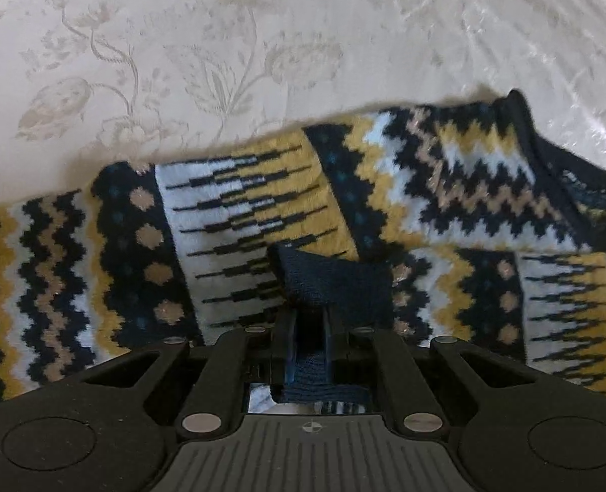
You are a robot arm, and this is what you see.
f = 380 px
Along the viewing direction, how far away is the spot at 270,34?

23.4 centimetres

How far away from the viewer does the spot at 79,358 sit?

15.7 centimetres

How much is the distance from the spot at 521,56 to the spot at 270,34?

22.2 centimetres

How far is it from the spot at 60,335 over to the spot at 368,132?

20.4 centimetres

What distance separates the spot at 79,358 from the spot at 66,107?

15.8 centimetres

